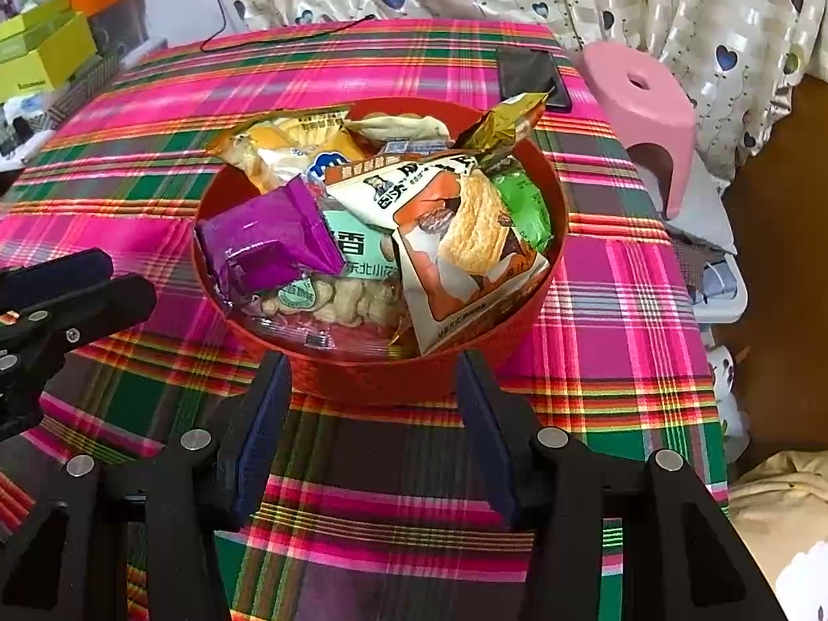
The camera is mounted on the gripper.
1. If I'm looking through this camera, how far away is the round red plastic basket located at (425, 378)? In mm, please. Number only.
166
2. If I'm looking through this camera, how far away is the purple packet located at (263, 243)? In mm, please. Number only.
171
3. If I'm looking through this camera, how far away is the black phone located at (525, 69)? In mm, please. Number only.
416
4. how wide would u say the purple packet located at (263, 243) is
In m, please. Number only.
0.057
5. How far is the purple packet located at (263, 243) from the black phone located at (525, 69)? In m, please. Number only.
0.392
